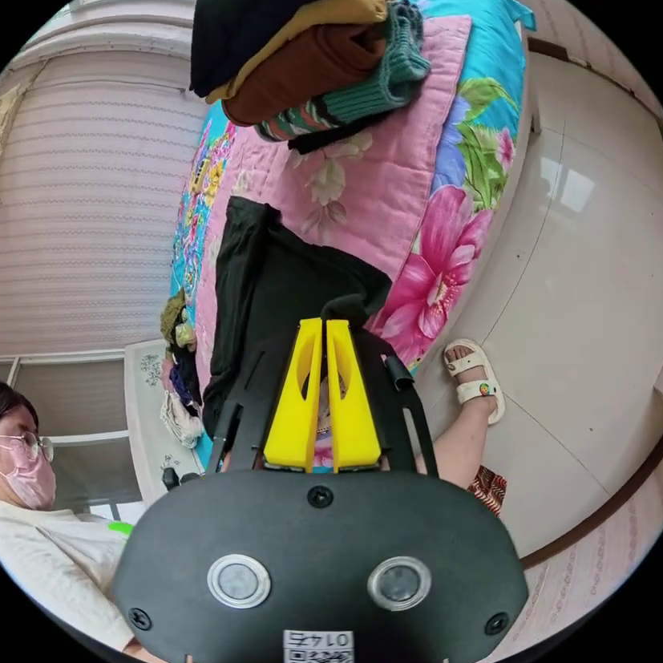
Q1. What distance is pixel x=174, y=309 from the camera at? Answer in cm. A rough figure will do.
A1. 105 centimeters.

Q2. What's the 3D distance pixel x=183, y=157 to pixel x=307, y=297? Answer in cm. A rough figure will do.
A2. 183 centimeters.

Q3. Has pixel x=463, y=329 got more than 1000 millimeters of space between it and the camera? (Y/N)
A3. N.

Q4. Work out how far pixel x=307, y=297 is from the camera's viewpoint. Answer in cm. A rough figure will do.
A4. 36 centimeters.

